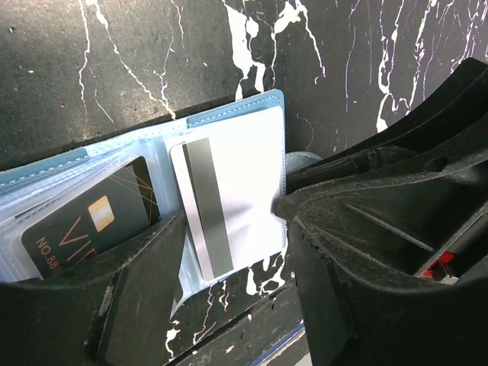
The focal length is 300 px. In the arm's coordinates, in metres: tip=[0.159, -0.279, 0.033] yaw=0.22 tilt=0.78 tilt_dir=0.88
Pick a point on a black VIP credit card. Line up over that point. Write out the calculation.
Black VIP credit card: at (117, 209)
Spot straight below the gripper: (221, 213)
Gap right in the picture ≈ -0.051 m
Gap up in the picture ≈ 0.020 m
Picture right, in the arm's axes = (cos(yaw), sin(yaw)) = (cos(0.22), sin(0.22)) = (0.976, 0.218)
Picture up, in the arm's axes = (-sin(yaw), cos(yaw)) = (-0.218, 0.976)
Move = gap right × picture right + gap up × picture up = -0.051 × (0.976, 0.218) + 0.020 × (-0.218, 0.976) = (-0.054, 0.008) m
Goal = tip + move = (0.159, -0.279) + (-0.054, 0.008) = (0.105, -0.271) m
Length of the move = √((-0.054)² + 0.008²) = 0.055 m
Lined up to begin with (within 0.02 m)? 0.055 ≥ 0.02, so no
